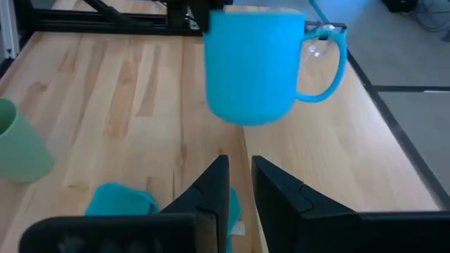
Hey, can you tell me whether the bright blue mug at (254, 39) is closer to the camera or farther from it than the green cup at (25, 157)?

Closer.

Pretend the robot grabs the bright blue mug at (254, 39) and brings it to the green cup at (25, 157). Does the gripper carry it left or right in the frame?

Left.

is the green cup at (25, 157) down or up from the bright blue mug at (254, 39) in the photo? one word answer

Down.

